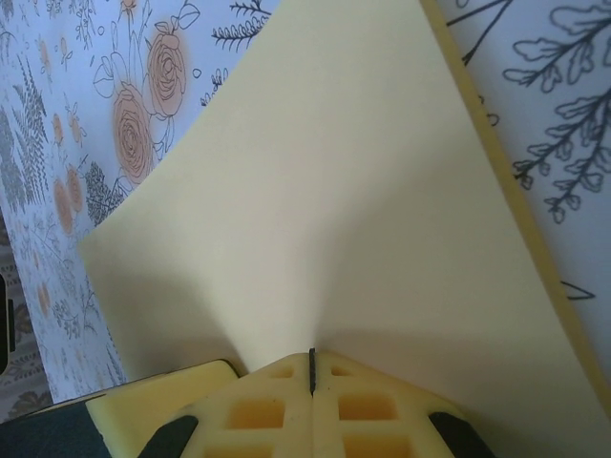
Q1. How far away from the viewer does the spot at pixel (426, 126) sit?
A) 1.3 cm B) 13.7 cm C) 6.3 cm D) 2.9 cm
A1. C)

Q2. Depth to the spot at pixel (306, 204), please.
A) 37.1 cm B) 18.0 cm C) 4.2 cm D) 8.7 cm
A2. D)

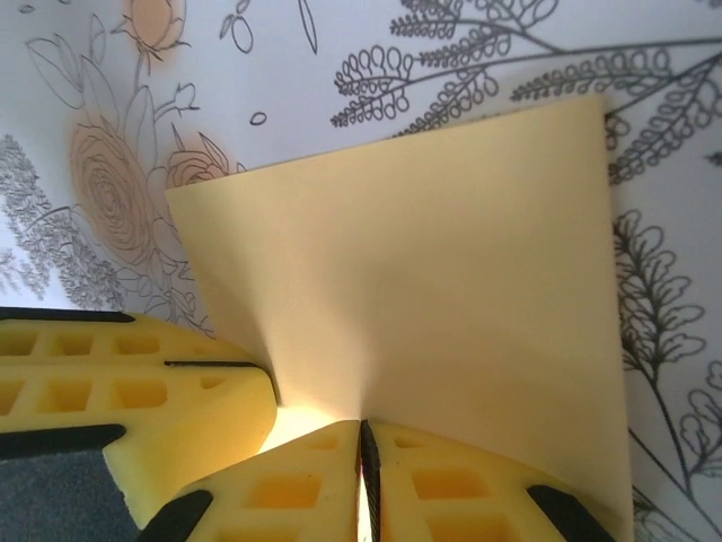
Q3. How far away from the viewer does the spot at pixel (587, 454) sit?
A) 9.6 cm B) 22.5 cm C) 14.7 cm D) 6.3 cm
A3. D)

Q4. Depth to the spot at pixel (519, 117), please.
A) 5.3 cm B) 3.2 cm C) 1.9 cm
A4. A)

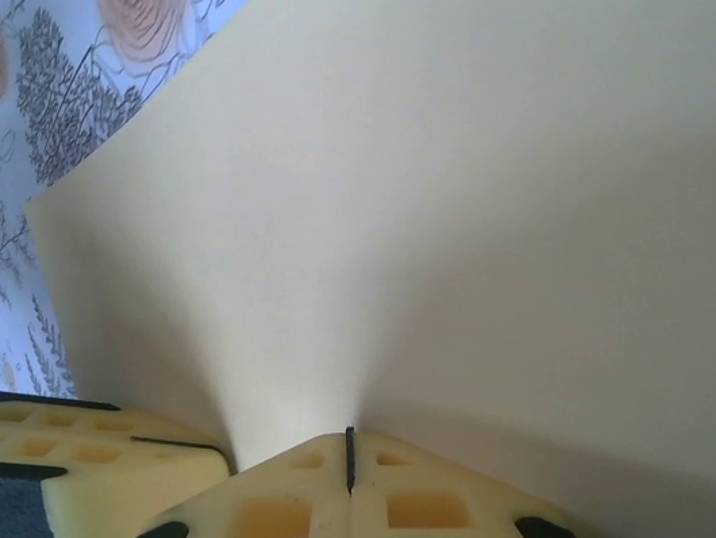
Q5. How far away from the viewer does the spot at pixel (188, 142) sit?
A) 11.2 cm B) 18.7 cm
A5. A)

Q6. Depth to the spot at pixel (331, 80), please.
A) 8.3 cm B) 5.6 cm C) 3.8 cm D) 2.6 cm
A6. A)

